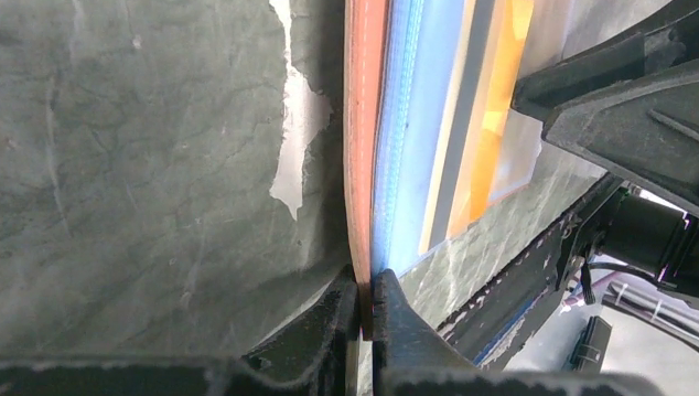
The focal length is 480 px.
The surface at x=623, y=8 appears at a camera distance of 277 mm.
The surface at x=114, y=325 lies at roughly 102 mm from the camera.
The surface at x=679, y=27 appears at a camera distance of 175 mm.
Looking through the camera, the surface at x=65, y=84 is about 81 mm away.
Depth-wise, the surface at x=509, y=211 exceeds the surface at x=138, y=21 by 170 mm.
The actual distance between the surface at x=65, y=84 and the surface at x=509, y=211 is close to 221 mm.
